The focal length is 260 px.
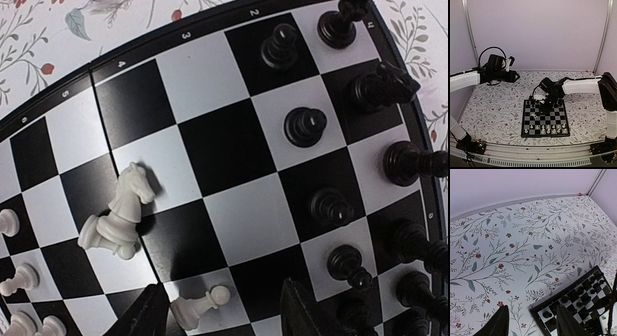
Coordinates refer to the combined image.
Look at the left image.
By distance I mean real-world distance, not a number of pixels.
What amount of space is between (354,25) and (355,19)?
0.018 meters

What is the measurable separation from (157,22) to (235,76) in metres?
0.058

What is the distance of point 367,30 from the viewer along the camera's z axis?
0.095 meters

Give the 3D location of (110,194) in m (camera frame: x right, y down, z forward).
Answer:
(-0.050, 0.012, 0.107)

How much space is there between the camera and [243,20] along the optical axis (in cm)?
9.9

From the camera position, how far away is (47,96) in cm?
10.7

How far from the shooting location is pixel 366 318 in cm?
9.1

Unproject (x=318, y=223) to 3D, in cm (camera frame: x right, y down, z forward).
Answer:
(3.8, 2.3, 9.9)

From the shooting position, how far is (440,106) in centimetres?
11.0

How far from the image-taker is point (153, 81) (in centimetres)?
10.3

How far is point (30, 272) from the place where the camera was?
0.359 ft

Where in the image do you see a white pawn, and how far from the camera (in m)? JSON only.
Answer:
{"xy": [199, 305], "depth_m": 0.099}

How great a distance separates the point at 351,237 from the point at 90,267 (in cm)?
12.1

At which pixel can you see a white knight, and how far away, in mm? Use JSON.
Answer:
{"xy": [130, 194], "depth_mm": 97}

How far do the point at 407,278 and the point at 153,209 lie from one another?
0.406ft

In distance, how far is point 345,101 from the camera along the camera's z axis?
98 mm
